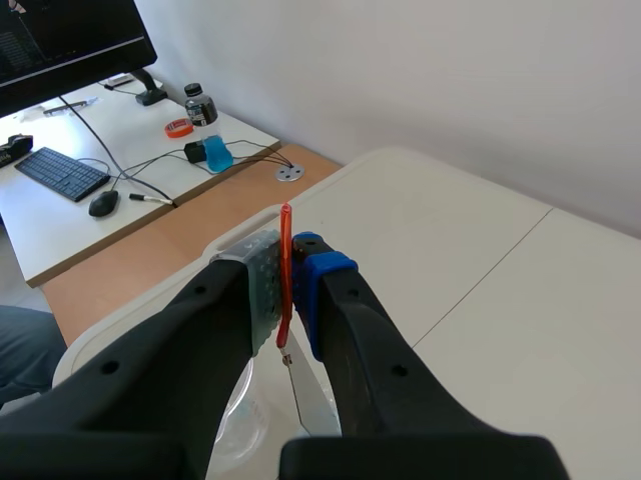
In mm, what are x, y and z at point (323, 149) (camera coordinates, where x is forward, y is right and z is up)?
(1032, -9, 231)

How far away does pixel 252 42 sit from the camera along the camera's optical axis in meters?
0.988

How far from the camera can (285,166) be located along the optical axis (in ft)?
3.376

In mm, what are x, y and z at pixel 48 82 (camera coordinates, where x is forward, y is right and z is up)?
(1123, -807, 451)

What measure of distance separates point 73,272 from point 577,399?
0.922 meters

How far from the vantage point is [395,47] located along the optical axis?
2.270 feet

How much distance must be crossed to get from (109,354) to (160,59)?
1.676 m

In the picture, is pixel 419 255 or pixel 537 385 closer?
pixel 537 385

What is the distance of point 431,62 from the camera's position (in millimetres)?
656

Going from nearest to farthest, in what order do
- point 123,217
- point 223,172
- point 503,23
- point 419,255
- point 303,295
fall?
point 303,295
point 419,255
point 503,23
point 123,217
point 223,172

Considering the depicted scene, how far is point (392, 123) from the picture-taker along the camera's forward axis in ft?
2.631

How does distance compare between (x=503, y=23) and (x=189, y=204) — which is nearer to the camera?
(x=503, y=23)

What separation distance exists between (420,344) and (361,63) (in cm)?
59.5

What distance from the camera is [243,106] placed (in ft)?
3.965

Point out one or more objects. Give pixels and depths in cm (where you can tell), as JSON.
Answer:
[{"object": "spatula", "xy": [306, 396]}, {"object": "side desk", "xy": [75, 228], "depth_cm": 94.0}]

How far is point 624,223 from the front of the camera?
574 millimetres

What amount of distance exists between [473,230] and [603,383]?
20.7 centimetres

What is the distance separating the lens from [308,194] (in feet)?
1.871
